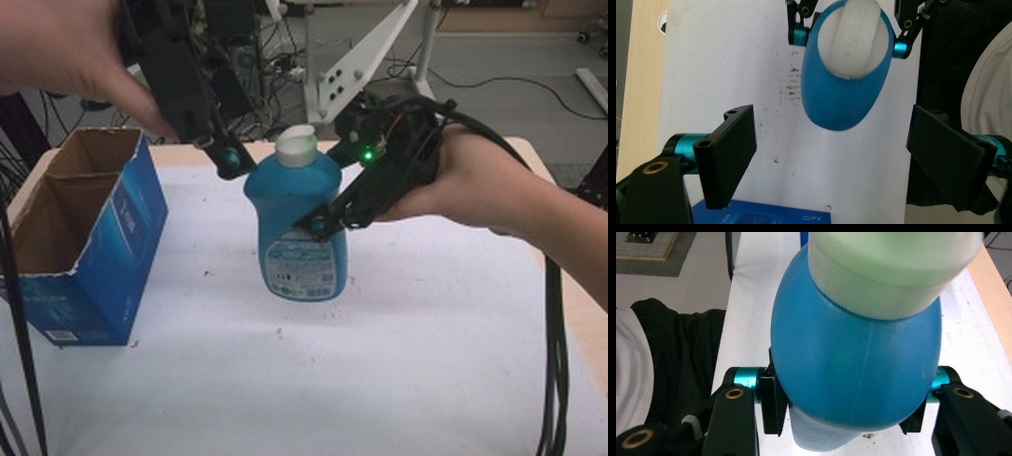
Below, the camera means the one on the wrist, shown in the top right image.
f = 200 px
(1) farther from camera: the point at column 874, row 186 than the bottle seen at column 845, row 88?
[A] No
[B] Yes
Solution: [B]
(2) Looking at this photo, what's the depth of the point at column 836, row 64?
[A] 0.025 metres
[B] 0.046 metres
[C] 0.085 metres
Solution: [C]
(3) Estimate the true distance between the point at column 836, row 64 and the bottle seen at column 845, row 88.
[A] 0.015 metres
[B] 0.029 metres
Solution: [A]
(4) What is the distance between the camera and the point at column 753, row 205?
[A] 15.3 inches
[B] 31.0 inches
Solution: [A]
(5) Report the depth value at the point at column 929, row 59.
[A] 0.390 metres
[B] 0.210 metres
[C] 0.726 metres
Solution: [A]
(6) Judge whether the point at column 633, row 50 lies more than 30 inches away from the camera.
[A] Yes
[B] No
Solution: [B]
